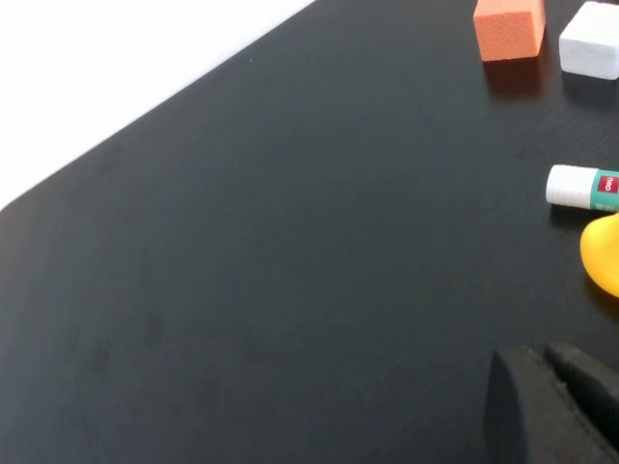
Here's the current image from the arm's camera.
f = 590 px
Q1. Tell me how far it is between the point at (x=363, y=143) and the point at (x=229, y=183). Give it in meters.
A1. 0.103 meters

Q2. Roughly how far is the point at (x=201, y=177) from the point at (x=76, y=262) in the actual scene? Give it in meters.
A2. 0.114 meters

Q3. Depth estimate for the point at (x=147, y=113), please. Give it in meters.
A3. 0.547 meters

